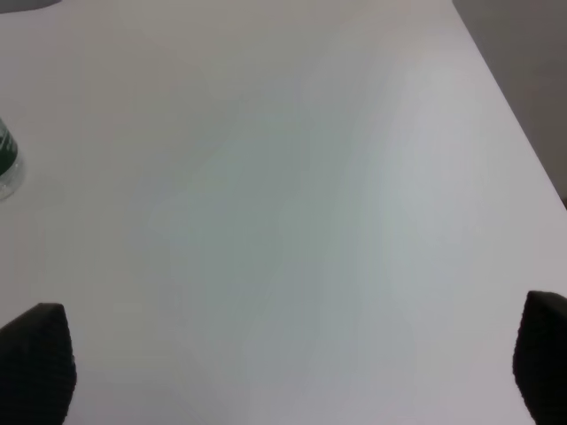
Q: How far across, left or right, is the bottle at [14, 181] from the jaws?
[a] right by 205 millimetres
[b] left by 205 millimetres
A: b
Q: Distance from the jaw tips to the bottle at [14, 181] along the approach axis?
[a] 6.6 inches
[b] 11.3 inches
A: b
